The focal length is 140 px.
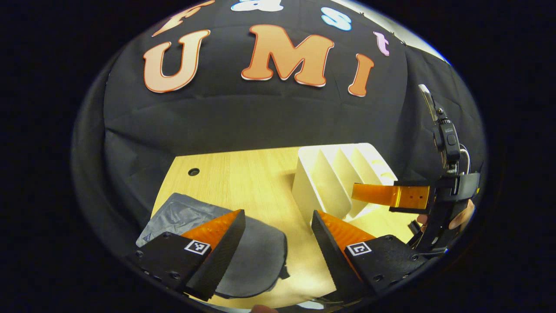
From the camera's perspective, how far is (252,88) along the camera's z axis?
48.8 centimetres

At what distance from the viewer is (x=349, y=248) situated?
0.203ft

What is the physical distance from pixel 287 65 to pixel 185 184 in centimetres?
69.5

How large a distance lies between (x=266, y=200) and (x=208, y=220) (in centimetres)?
21.9

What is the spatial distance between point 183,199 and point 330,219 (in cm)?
45.6

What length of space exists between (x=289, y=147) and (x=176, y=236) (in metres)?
0.754

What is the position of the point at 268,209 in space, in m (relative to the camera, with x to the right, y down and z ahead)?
(-0.029, 0.187, 0.443)

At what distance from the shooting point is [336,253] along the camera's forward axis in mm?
65

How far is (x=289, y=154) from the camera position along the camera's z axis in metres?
0.734

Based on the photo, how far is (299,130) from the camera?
727 mm

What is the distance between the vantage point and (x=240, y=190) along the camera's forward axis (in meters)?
0.503

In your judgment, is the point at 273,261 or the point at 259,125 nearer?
the point at 273,261

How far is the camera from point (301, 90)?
1.792 ft

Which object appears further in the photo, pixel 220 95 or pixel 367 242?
pixel 220 95

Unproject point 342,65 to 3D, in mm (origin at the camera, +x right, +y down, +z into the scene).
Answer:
(309, -507, 452)

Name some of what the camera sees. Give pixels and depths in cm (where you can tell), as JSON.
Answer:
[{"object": "wooden table", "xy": [243, 173], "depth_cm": 58.5}, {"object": "white bookshelf", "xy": [334, 182]}, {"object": "grey schoolbag", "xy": [260, 252], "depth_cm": 26.9}]

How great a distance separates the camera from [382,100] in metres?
0.646

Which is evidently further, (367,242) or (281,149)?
(281,149)
